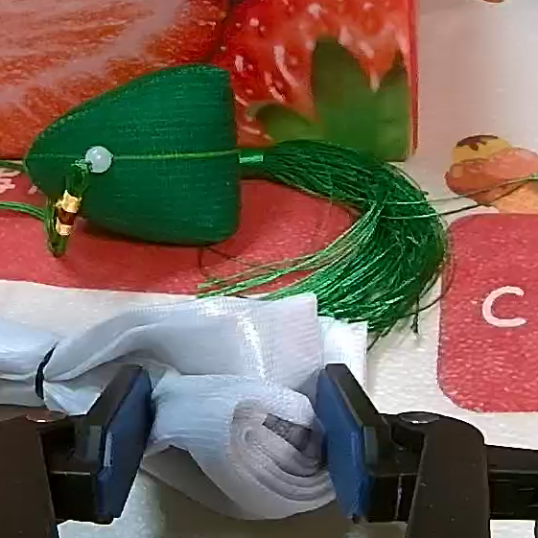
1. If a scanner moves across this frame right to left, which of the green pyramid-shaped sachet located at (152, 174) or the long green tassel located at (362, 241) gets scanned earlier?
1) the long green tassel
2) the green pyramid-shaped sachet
1
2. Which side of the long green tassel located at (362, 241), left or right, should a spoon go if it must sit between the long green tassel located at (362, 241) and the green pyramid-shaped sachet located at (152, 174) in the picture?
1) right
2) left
2
